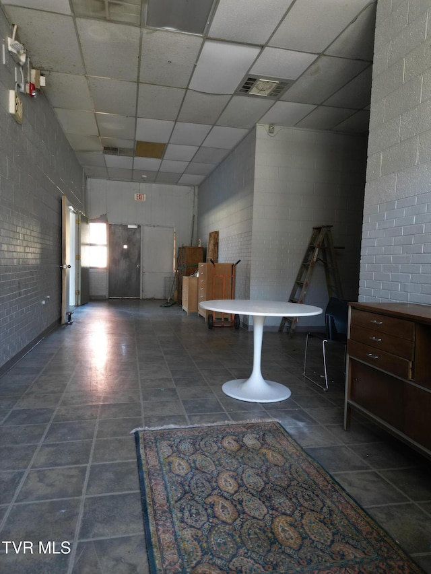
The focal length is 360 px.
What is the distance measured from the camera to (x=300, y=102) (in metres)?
5.07

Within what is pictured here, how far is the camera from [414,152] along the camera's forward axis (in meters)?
2.51

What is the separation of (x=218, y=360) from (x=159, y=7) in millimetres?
3542

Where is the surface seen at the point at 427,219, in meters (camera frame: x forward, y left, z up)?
(2.38, -1.41, 0.45)

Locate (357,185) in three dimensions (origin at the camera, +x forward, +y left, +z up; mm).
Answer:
(6184, -2464, 1759)

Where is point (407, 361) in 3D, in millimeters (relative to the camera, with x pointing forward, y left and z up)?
(1854, -997, -388)

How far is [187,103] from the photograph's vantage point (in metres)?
5.16

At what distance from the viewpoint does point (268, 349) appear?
4.76 meters

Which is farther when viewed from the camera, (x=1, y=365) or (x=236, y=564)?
(x=1, y=365)

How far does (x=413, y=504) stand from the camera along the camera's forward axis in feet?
5.57

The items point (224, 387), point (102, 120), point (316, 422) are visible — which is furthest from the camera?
point (102, 120)

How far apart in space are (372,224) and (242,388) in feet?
5.81

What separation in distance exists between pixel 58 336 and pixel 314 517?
4.57 m

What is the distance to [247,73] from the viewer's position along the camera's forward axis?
4289mm

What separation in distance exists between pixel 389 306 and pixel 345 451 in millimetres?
917

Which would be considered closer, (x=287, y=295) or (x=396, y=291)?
(x=396, y=291)

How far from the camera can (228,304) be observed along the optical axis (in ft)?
10.4

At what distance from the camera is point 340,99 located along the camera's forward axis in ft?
16.1

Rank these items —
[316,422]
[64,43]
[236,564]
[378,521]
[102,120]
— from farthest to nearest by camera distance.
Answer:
[102,120] → [64,43] → [316,422] → [378,521] → [236,564]

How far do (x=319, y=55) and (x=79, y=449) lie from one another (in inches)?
173

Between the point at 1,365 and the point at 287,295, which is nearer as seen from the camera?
the point at 1,365

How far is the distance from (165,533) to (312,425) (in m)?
1.39

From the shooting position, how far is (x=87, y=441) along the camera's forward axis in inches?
86.6
